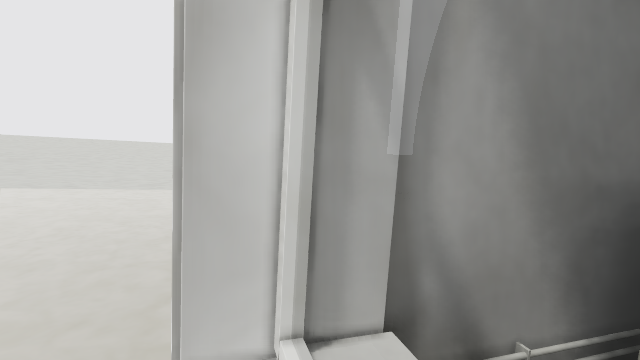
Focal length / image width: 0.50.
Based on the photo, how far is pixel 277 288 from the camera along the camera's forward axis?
919 mm

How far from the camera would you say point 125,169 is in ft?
46.34

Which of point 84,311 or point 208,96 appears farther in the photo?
point 84,311

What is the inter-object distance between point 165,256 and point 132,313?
127.2 centimetres

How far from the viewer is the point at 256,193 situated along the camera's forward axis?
877 millimetres

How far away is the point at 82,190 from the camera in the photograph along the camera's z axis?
7.41 m

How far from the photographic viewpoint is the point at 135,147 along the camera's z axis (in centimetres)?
3153.0

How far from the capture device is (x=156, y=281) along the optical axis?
317.1cm

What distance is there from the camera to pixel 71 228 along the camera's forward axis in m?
4.64

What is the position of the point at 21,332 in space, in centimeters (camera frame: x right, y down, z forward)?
(-206.4, 105.5, 227.7)

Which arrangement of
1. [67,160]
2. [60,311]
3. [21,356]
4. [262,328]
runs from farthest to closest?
[67,160]
[60,311]
[21,356]
[262,328]

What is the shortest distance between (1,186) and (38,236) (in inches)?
265.67

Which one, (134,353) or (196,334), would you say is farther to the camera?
(134,353)

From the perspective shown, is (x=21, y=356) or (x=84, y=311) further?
(x=84, y=311)

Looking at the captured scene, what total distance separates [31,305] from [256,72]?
10.038 ft

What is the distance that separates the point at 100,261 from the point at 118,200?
351.6 cm

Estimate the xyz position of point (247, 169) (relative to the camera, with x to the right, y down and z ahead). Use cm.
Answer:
(-19.0, -2.7, 86.1)

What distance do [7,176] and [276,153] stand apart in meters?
13.73

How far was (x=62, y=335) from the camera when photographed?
2.27m

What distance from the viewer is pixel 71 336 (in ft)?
7.44

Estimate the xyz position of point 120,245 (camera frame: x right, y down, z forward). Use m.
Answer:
(-2.475, 0.813, 4.085)

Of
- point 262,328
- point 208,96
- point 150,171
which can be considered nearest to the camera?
point 208,96

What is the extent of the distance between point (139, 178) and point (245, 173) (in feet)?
41.32
